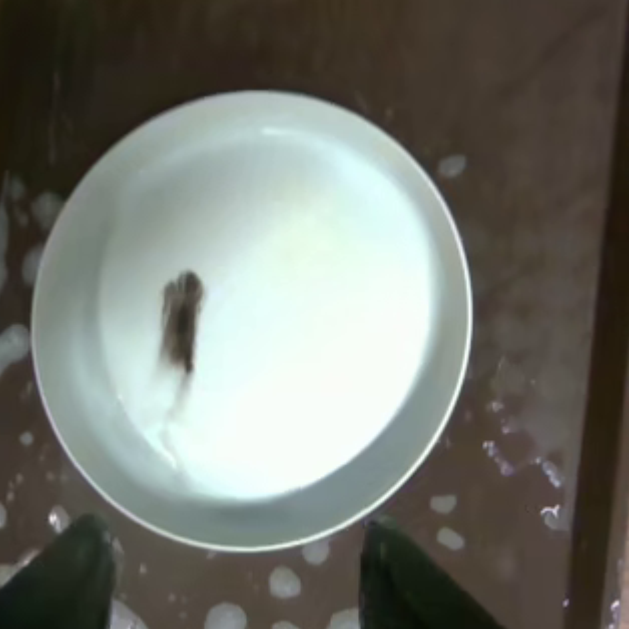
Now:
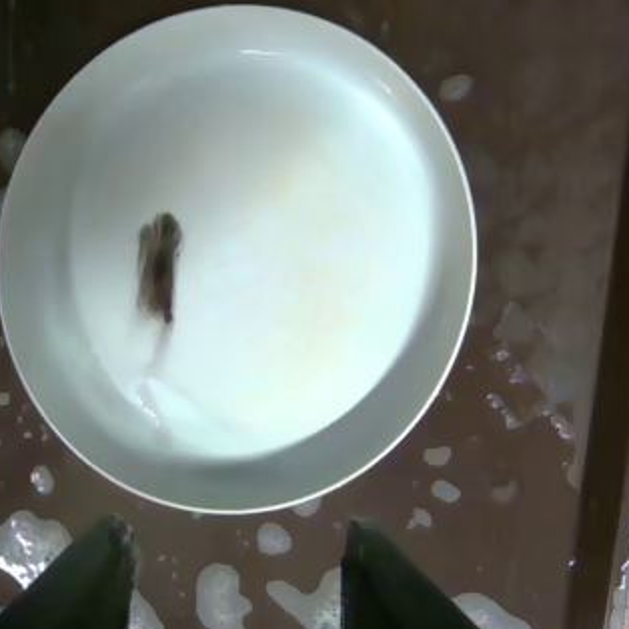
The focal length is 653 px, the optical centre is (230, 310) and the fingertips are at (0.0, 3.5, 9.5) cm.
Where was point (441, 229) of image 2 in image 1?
[439, 291]
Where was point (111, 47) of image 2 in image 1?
[143, 124]
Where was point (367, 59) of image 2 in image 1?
[373, 140]
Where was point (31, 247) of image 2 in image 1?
[63, 299]
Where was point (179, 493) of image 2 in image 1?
[193, 531]
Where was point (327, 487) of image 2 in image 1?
[336, 526]
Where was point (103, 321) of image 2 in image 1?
[127, 369]
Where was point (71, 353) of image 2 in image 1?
[96, 398]
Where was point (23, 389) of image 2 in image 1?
[49, 428]
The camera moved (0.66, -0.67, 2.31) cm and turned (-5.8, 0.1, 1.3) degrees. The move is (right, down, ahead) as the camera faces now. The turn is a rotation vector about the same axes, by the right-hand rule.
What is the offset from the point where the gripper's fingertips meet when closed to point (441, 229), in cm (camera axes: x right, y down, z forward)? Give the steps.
Same point in image 1: (439, 291)
Lens distortion: small
Corrected for the turn = (439, 291) rotated by (5.8, -0.1, -1.3) degrees = (438, 220)
Parallax in y = 220 − 229 = -9 px, too small to triangulate
Estimated depth ≈ 23.4 cm
Right of the camera = (x − centre x) × depth / focal length = (441 − 230) × 23.4 / 653 = 7.6 cm
Down from the camera = (y − centre y) × depth / focal length = (229 − 310) × 23.4 / 653 = -2.9 cm
Offset = (right, down, depth) − fingertips = (7.6, -2.9, 23.4) − (0.0, 3.5, 9.5) = (7.6, -6.4, 13.9) cm
Between the fingers? no
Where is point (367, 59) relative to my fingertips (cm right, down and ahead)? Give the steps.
Same point in image 1: (373, 140)
Lens distortion: small
Corrected for the turn = (373, 140) rotated by (5.8, -0.1, -1.3) degrees = (372, 64)
Parallax in x = 372 − 367 = 5 px, too small to triangulate
Estimated depth ≈ 23.2 cm
Right of the camera = (x − centre x) × depth / focal length = (367 − 230) × 23.2 / 653 = 4.9 cm
Down from the camera = (y − centre y) × depth / focal length = (59 − 310) × 23.2 / 653 = -8.9 cm
Offset = (right, down, depth) − fingertips = (4.9, -8.9, 23.2) − (0.0, 3.5, 9.5) = (4.9, -12.4, 13.7) cm
Between the fingers? no
